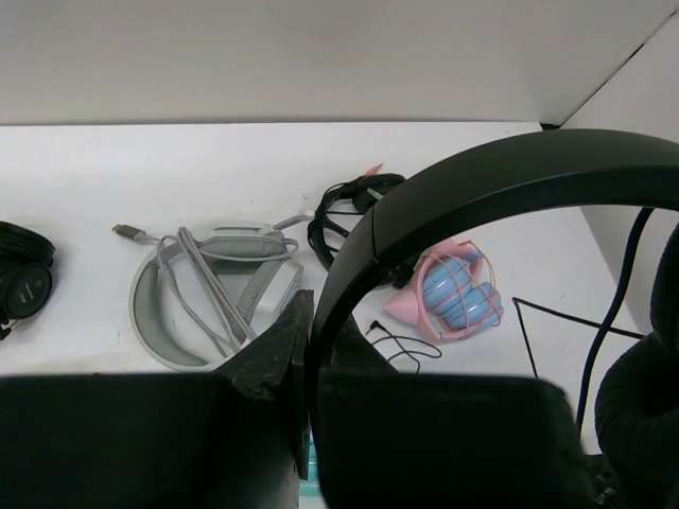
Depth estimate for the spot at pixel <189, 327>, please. Somewhere near 52.5 cm.
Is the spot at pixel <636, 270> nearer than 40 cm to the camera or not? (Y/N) N.
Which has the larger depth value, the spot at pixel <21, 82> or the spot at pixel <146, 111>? The spot at pixel <146, 111>.
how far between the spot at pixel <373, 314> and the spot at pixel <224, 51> roughly 40.6 cm
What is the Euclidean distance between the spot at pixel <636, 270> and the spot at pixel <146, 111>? It's about 85.8 cm.
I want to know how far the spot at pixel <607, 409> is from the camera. 15.3 cm or so.
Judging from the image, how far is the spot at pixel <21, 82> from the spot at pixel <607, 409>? About 67.8 cm apart.
